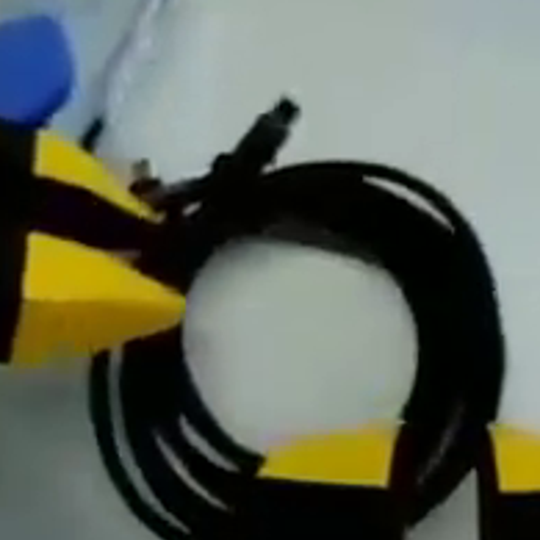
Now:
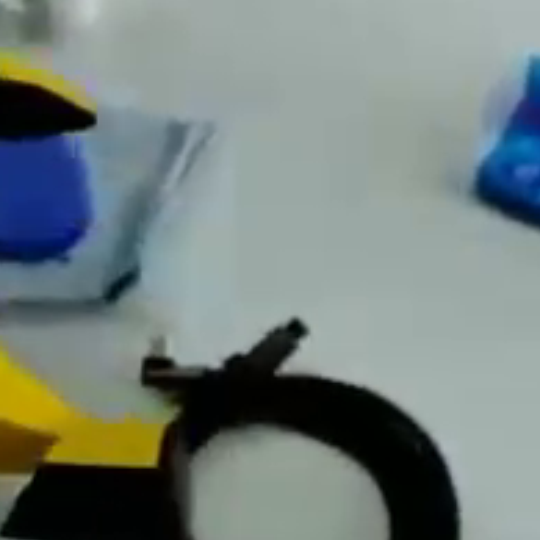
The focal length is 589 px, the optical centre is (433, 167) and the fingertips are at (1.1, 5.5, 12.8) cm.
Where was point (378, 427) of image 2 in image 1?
[388, 210]
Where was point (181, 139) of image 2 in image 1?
out of view
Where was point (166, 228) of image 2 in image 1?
[146, 59]
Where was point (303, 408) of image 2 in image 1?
[303, 210]
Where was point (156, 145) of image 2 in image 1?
out of view
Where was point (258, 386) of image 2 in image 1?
[250, 190]
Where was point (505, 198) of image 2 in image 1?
out of view
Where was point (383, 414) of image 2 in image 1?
[397, 193]
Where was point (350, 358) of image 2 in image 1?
[349, 139]
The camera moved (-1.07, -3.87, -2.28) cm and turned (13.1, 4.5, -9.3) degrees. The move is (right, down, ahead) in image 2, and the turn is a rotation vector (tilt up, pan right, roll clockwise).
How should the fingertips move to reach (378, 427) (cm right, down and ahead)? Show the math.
Same point in image 1: (388, 210)
Lens distortion: too large to triangulate
Depth by eye ≈ 17.5 cm
Right of the camera ≈ -1.8 cm
Down from the camera ≈ 8.3 cm
Offset = (right, down, depth) - fingertips = (-1.8, 8.3, 17.5) - (1.1, 5.5, 12.8) = (-2.9, 2.8, 4.7) cm
Between the fingers? no
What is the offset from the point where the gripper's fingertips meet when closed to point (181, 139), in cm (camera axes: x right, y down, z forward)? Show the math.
Same point in image 1: out of view, so can't triangulate
Depth by eye ≈ 25.5 cm
Right of the camera ≈ -11.7 cm
Down from the camera ≈ -1.3 cm
Offset = (right, down, depth) - fingertips = (-11.7, -1.3, 25.5) - (1.1, 5.5, 12.8) = (-12.8, -6.8, 12.7) cm
Between the fingers? no
